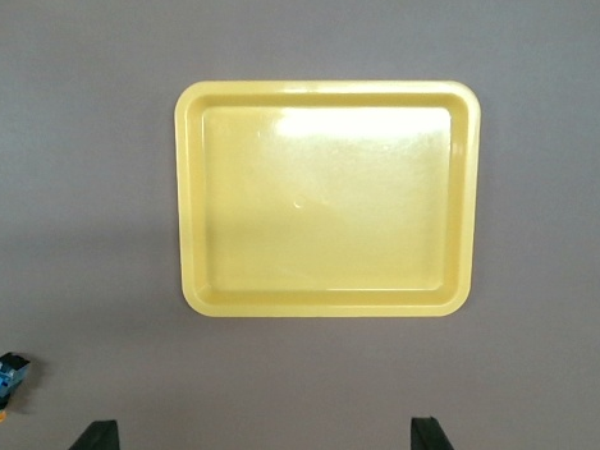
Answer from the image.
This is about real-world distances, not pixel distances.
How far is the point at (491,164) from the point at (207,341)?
I get 39.9 centimetres.
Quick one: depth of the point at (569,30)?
It's roughly 55.3 centimetres from the lens.
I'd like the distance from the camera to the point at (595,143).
I'd estimate 56.8 centimetres.
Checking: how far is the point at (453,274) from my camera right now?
Around 58.0 centimetres.
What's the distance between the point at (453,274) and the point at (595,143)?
It's about 21.9 centimetres.
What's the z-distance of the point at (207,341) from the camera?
Depth: 60.7 centimetres.
